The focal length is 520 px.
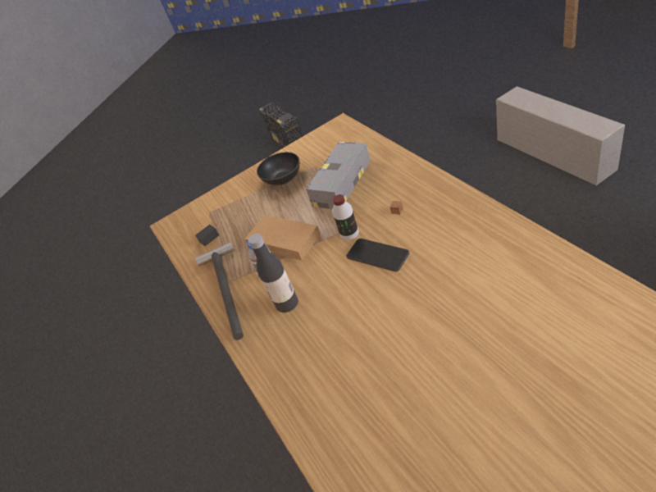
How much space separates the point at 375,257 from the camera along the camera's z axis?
4.314 feet

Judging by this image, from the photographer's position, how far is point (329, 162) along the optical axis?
1.551 meters

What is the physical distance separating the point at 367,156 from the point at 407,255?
17.13 inches

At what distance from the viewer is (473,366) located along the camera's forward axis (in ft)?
3.424

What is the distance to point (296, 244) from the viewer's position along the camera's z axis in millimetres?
1384

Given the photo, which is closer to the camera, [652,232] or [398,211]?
[398,211]

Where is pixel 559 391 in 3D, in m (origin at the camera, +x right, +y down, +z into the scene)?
(0.432, 0.272, 0.964)

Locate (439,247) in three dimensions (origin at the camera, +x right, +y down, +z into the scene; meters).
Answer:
(0.278, 0.003, 1.295)

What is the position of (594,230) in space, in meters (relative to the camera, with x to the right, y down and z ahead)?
(1.081, -0.062, 2.100)

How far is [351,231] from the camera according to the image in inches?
54.20

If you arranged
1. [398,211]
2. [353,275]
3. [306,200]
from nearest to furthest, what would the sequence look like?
1. [353,275]
2. [398,211]
3. [306,200]

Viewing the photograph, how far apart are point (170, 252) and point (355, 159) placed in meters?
0.622

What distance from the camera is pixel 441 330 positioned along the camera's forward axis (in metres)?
1.124

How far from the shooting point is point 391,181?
1525mm

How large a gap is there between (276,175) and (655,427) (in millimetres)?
1212

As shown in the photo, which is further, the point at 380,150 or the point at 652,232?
the point at 652,232

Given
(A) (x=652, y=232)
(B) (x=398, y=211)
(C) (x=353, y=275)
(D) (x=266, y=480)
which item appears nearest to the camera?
(C) (x=353, y=275)

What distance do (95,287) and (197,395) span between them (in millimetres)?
1006

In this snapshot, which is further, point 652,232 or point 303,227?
point 652,232

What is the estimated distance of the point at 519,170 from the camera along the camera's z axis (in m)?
2.468

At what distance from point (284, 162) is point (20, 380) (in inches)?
65.08

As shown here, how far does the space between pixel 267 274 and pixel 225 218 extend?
1.604ft

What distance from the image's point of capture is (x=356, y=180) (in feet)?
5.095
